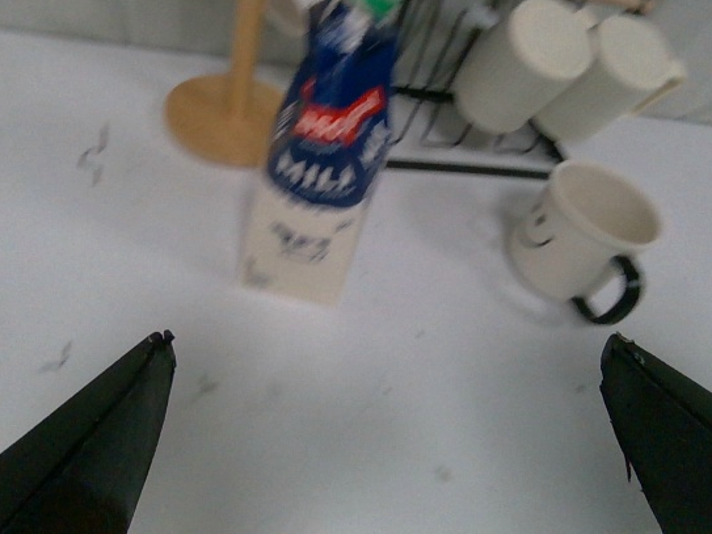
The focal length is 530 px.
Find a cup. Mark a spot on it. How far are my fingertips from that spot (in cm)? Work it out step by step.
Where the fingertips would meet: pixel (375, 337), depth ≈ 10.2 cm
Cup: pixel (594, 244), depth ≈ 37.9 cm
Forward = object depth − fingertip depth = 37.9 − 10.2 = 27.7 cm
Right of the fingertips ≈ 18.4 cm
Down from the fingertips ≈ -0.9 cm
Straight-line distance = √(forward² + right² + down²) = √(27.7² + 18.4² + (-0.9)²) = 33.3 cm
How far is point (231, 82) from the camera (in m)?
0.45
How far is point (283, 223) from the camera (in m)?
0.32
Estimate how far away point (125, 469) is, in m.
0.08
